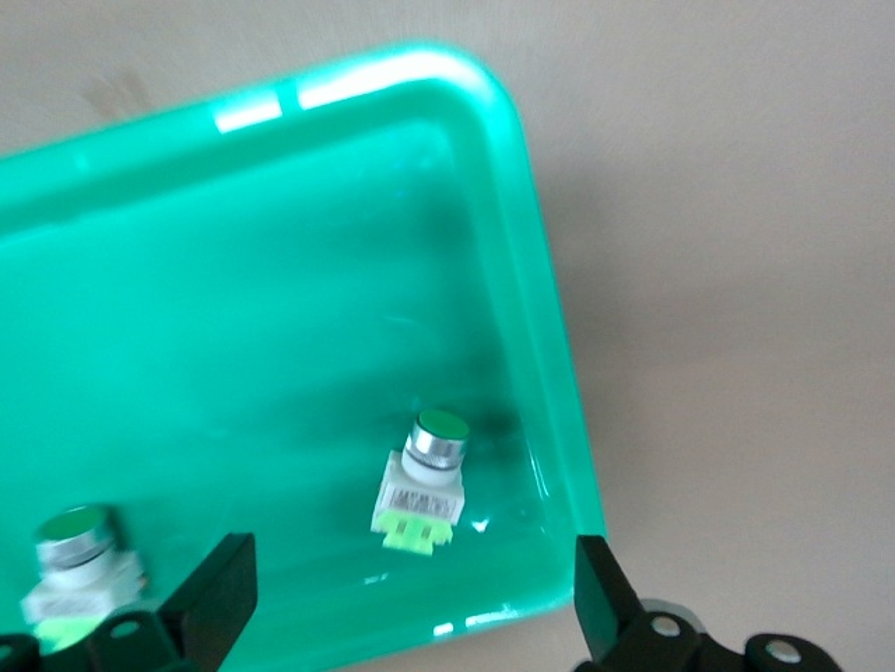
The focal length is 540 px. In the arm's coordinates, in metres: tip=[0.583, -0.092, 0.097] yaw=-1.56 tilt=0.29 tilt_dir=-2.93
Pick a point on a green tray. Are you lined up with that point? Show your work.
Green tray: at (281, 210)
Spot straight below the gripper: (417, 395)
Gap right in the image ≈ -0.053 m
Gap up in the image ≈ 0.089 m
Image right, in the arm's axes = (cos(yaw), sin(yaw)) = (cos(-1.56), sin(-1.56)) = (0.011, -1.000)
Image up, in the arm's axes = (-sin(yaw), cos(yaw)) = (1.000, 0.011)
Move = gap right × image right + gap up × image up = -0.053 × (0.011, -1.000) + 0.089 × (1.000, 0.011) = (0.088, 0.054) m
Target = tip + move = (0.583, -0.092) + (0.088, 0.054) = (0.671, -0.038) m
Length of the move = √(0.088² + 0.054²) = 0.103 m
Lined up (within 0.02 m)? 0.103 ≥ 0.02, so no
